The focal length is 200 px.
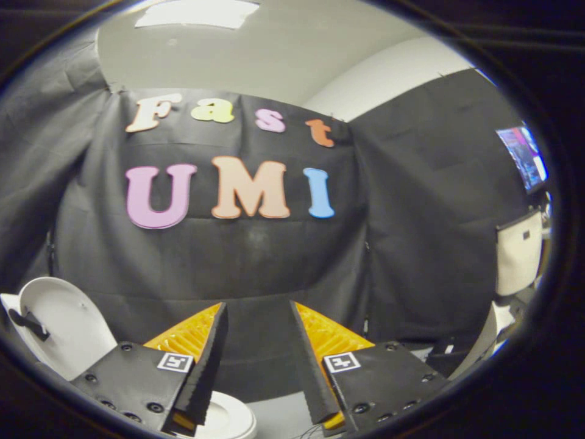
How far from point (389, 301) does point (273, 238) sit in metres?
0.777

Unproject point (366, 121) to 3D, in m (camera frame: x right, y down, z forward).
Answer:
(0.594, -0.853, 1.286)

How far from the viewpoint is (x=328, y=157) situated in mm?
1132

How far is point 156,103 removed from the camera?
711 millimetres

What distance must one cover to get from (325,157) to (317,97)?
1.631 metres

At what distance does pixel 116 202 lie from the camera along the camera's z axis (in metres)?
0.555

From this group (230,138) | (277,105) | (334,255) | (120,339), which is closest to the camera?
(120,339)

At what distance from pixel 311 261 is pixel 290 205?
299 millimetres

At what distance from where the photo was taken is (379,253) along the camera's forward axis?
3.487 ft

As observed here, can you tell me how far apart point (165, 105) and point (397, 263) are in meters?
1.593

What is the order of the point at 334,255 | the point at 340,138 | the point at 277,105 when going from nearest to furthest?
the point at 334,255
the point at 277,105
the point at 340,138

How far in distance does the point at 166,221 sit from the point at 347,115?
6.123 feet

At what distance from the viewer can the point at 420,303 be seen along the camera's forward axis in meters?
0.810

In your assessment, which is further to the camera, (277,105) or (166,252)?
(277,105)

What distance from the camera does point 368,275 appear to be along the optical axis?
102.7 cm

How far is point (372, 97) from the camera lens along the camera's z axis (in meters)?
1.423

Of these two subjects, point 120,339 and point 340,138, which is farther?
point 340,138

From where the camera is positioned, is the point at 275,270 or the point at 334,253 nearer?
the point at 275,270

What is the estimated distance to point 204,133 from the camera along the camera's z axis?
0.787 metres

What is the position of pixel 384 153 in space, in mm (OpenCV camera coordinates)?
(621, -497, 1155)

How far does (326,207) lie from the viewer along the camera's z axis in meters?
0.977

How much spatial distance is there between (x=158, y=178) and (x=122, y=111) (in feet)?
2.007

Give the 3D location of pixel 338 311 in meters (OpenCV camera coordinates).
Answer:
(0.235, 0.495, 0.846)
